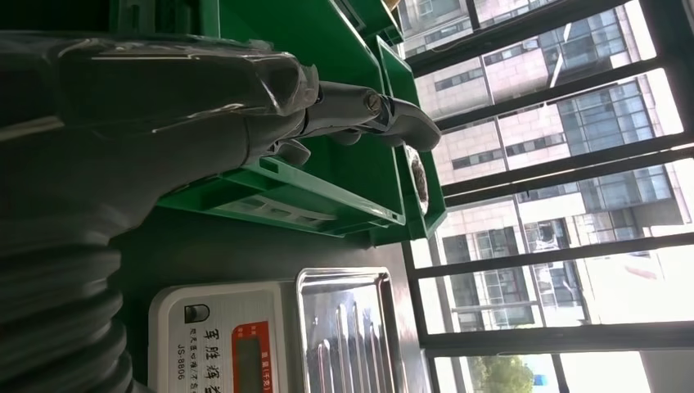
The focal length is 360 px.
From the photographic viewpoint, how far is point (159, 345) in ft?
0.69
